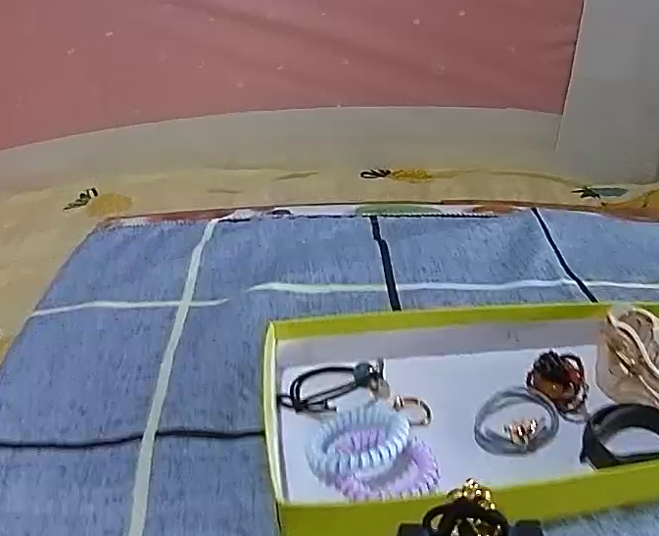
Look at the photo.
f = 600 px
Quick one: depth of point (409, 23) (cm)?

approximately 135.5 cm

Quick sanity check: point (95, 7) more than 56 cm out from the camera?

yes

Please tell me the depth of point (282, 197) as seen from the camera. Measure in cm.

approximately 140.9 cm

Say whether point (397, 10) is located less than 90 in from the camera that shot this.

yes

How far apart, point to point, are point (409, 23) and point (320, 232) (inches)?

approximately 39.0 in

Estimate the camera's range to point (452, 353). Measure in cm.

approximately 38.0 cm

